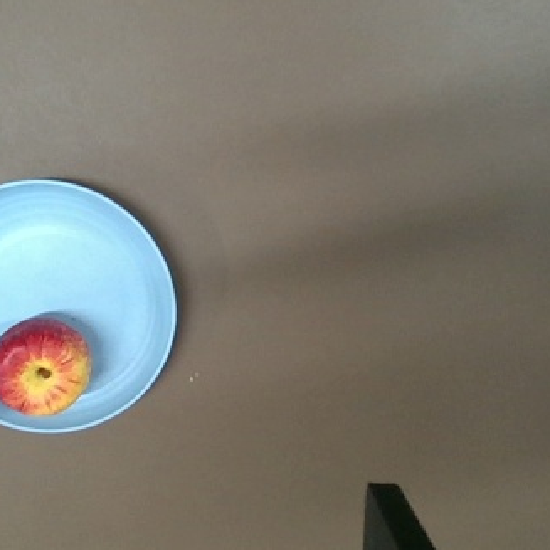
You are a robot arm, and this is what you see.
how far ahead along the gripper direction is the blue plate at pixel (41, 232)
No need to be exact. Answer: The axial distance from the jaws to the blue plate at pixel (41, 232) is 35 cm.
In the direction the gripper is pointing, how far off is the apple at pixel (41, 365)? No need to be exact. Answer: Measured along the approach axis, the fingertips are short of the apple at pixel (41, 365) by 30 cm.
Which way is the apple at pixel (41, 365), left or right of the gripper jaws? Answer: In the photo, the apple at pixel (41, 365) is found to the left of the gripper.
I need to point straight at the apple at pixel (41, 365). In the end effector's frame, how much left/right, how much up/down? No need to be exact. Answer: The alignment correction needed for the apple at pixel (41, 365) in the gripper's own frame is 12 cm left and 3 cm down.
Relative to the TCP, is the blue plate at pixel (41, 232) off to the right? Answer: Nope
